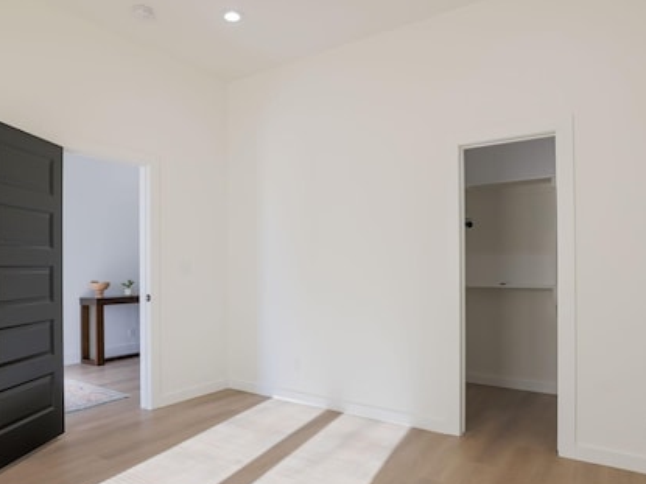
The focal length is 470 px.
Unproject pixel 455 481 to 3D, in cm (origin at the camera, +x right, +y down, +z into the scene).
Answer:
(76, 138, 266)

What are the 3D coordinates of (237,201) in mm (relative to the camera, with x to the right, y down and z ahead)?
(-887, -408, 4793)

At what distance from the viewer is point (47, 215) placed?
3217 mm

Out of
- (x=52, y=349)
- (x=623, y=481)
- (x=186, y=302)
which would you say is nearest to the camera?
(x=623, y=481)

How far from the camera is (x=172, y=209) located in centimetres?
430

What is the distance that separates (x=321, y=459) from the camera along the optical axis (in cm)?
296

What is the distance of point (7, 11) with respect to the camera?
319 cm

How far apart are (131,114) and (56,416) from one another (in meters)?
2.49

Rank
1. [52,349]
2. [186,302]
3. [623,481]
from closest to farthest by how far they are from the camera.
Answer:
1. [623,481]
2. [52,349]
3. [186,302]

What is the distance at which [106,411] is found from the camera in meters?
3.93

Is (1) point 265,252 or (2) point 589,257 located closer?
(2) point 589,257

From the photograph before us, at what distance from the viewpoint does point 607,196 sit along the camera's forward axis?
2.99 metres

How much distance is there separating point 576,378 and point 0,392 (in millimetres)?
3600

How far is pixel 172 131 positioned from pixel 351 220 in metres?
1.87

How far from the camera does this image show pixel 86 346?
5983mm

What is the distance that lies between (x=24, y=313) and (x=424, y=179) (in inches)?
117

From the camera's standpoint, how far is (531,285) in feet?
15.6

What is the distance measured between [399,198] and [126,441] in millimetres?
2736

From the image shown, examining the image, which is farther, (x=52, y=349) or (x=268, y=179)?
(x=268, y=179)

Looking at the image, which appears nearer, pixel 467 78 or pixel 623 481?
pixel 623 481

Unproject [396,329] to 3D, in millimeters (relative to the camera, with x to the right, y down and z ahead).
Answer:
(579, 703, 3738)

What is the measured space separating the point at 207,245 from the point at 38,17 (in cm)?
226

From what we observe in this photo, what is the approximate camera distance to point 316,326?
4.18m
